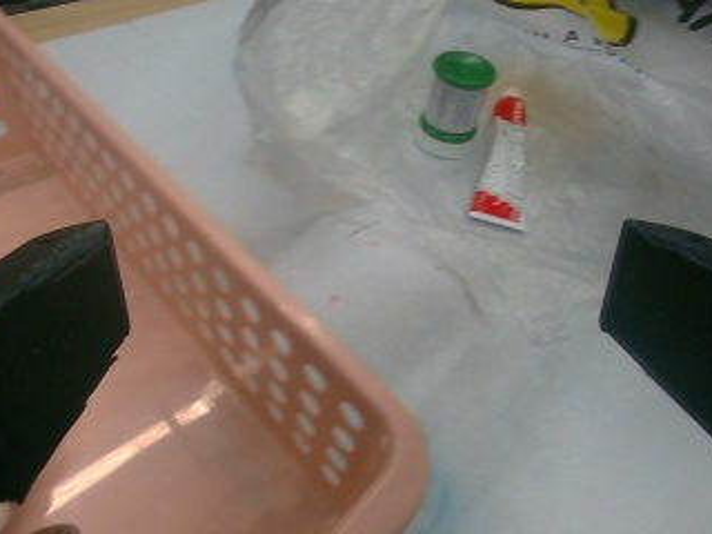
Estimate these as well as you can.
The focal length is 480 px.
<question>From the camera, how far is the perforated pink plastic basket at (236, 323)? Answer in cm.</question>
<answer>16.2cm.</answer>
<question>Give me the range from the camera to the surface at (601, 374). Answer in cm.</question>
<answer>That's 23.1cm.</answer>
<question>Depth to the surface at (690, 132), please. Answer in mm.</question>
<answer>Close to 372mm.</answer>
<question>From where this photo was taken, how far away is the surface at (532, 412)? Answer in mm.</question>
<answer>It's roughly 214mm from the lens.</answer>
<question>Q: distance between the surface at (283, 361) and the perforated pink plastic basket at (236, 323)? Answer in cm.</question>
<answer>About 2.5cm, straight-line.</answer>
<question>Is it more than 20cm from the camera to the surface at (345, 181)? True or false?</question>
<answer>true</answer>
